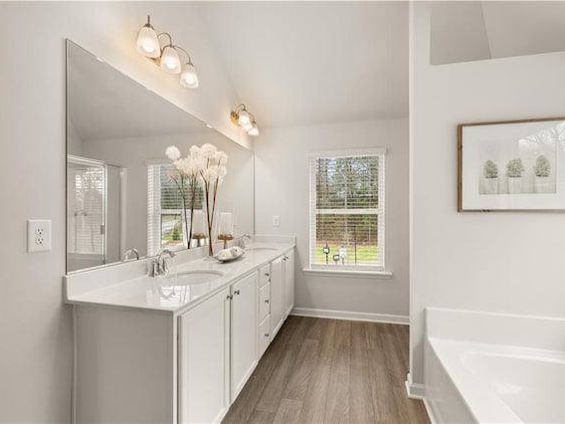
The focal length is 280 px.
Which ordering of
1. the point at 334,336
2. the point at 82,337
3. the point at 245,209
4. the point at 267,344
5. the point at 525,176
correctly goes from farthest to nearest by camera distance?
the point at 245,209 → the point at 334,336 → the point at 267,344 → the point at 525,176 → the point at 82,337

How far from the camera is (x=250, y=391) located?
194cm

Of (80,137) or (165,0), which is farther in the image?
(165,0)

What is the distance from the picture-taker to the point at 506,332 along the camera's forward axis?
1716 millimetres

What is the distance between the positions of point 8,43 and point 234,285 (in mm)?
1454

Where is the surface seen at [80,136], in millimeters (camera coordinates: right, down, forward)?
(-981, -365, 1398)

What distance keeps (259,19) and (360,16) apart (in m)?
0.85

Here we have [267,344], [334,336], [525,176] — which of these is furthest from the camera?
[334,336]

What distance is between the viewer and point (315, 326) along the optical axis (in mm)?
3033

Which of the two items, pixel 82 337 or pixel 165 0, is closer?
pixel 82 337

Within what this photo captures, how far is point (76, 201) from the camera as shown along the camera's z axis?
1.37 metres

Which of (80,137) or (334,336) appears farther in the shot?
(334,336)

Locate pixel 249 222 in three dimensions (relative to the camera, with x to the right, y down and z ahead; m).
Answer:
(-0.40, 0.12, 3.39)

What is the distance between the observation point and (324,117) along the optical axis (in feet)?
10.7

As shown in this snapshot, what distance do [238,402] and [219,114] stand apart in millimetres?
2369

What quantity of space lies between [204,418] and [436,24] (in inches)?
122

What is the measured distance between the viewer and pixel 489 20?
2113 millimetres

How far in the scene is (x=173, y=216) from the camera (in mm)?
2075

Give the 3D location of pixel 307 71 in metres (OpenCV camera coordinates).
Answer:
(0.25, -1.39, 2.79)

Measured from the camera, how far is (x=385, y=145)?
10.4ft

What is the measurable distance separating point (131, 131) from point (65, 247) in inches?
30.6

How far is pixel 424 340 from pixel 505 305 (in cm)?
55

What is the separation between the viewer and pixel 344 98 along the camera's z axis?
2980 mm
